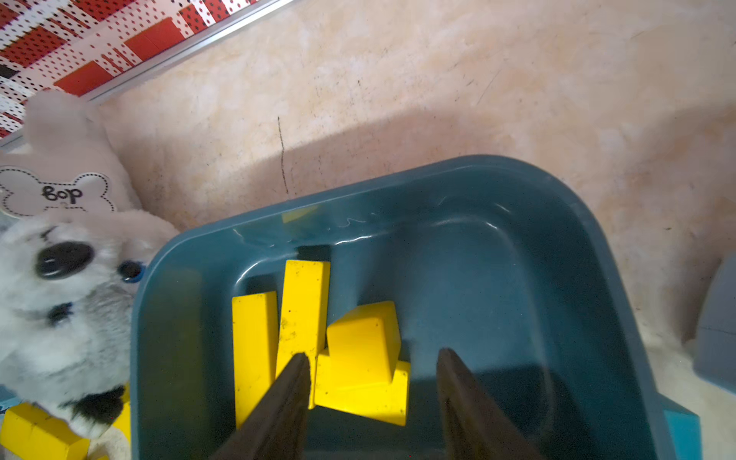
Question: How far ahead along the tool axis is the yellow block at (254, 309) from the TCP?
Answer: Looks like 3.1 in.

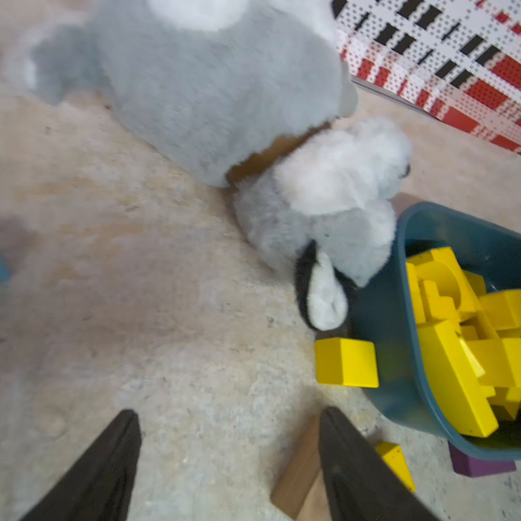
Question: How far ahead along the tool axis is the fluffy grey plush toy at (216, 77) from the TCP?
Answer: Looks like 4.6 in.

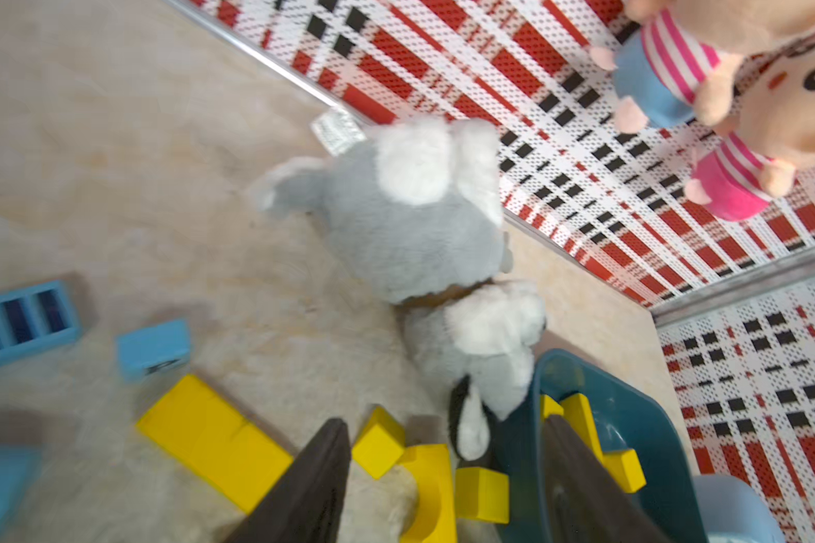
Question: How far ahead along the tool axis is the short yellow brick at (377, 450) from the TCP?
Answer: Looks like 3.6 in.

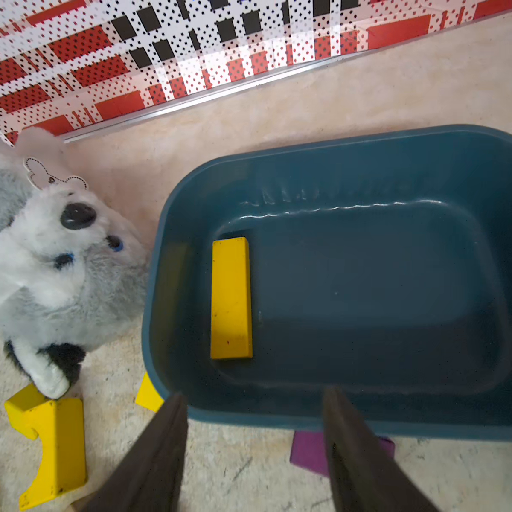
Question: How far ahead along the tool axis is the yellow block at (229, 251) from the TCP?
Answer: Looks like 6.0 in.

